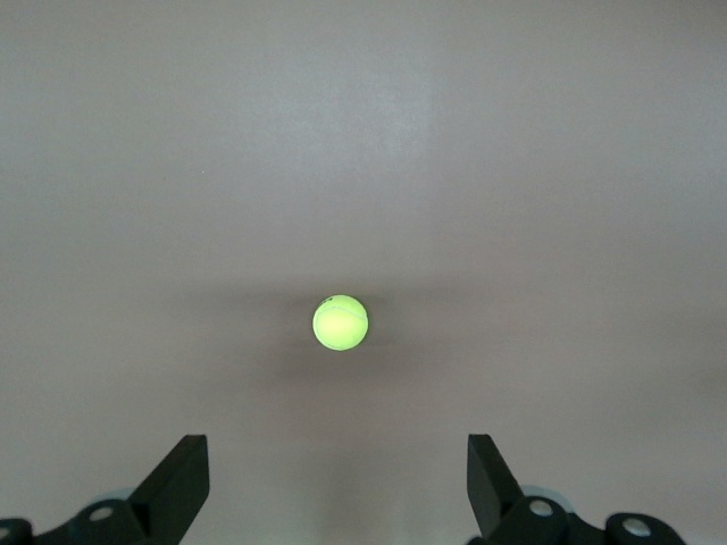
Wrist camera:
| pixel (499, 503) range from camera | 114 mm. |
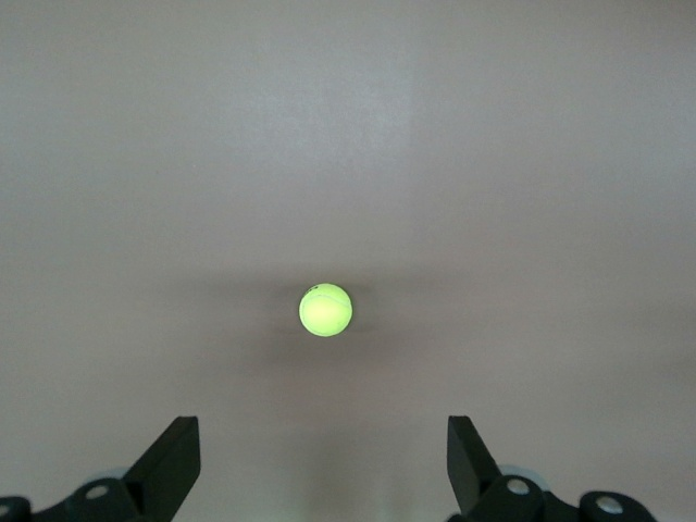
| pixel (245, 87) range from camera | 498 mm. |
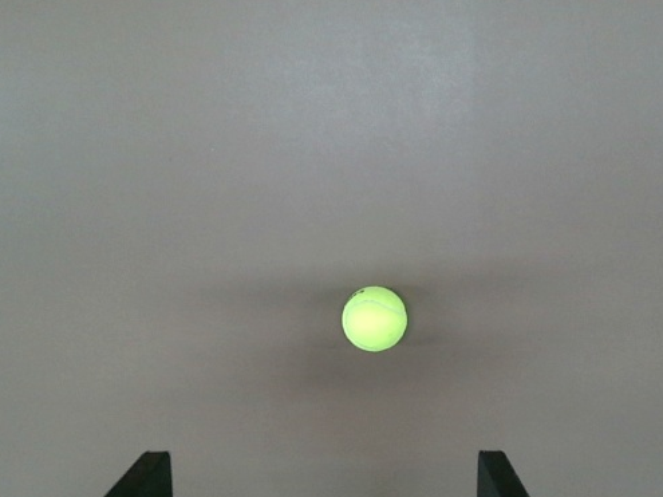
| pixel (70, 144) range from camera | 558 mm. |
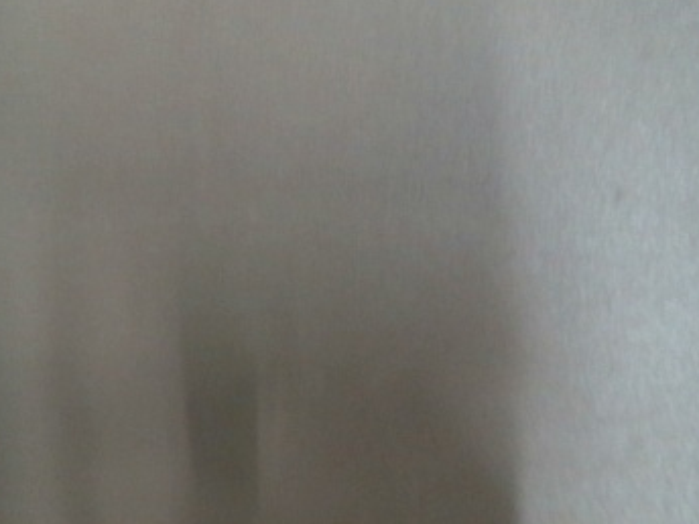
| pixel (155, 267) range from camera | 161 mm. |
